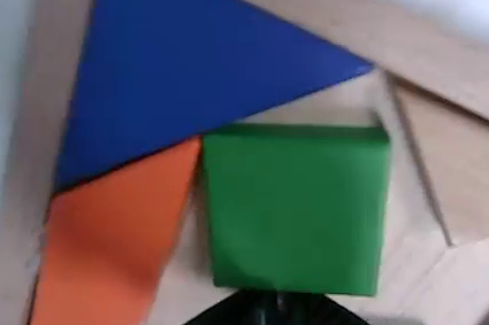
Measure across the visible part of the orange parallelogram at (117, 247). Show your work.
Actual size ≈ 2.6 cm
Endpoints: (44, 228), (166, 261)
Size in pixels = √((166 - 44)² + (261 - 228)²) = 126 px
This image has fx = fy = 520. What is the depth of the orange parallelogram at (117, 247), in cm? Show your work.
Depth = focal length · actual size / size in pixels = 520 · 2.6 / 126 = 10.7 cm
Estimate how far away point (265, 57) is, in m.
0.091
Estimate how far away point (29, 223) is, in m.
0.113
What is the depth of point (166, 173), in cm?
10.2
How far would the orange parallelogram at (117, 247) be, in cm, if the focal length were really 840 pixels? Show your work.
Depth = focal length · actual size / size in pixels = 840 · 2.6 / 126 = 17.3 cm
